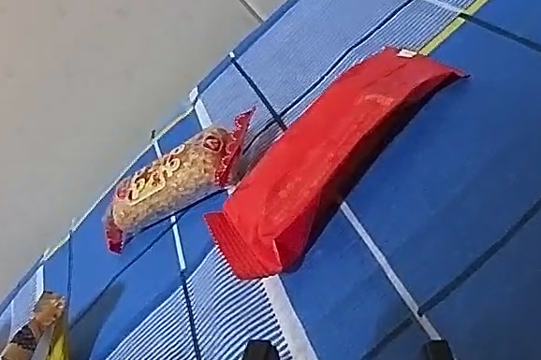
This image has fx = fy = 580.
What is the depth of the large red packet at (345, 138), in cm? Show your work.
Actual size ~ 11.6 cm
Edges: (228, 263), (423, 55)
Size in pixels = sqrt((423 - 228)**2 + (263 - 55)**2) = 285 px
Distance from the camera = focal length * actual size / size in pixels = 580 * 11.6 / 285 = 23.6 cm
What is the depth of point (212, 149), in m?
0.267
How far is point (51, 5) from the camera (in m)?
0.379
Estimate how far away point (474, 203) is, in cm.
17.2
